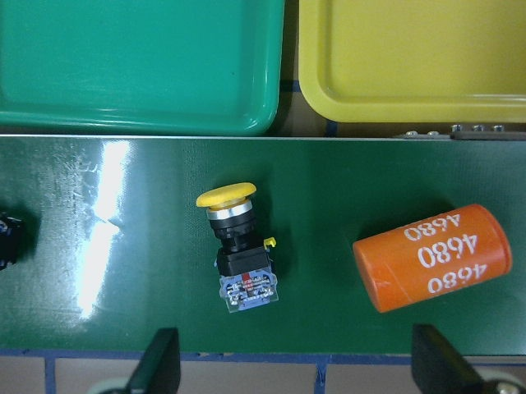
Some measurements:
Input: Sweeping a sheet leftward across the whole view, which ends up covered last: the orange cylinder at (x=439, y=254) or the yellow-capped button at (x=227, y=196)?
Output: The yellow-capped button.
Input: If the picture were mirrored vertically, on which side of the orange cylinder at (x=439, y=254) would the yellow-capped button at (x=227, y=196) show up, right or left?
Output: Left.
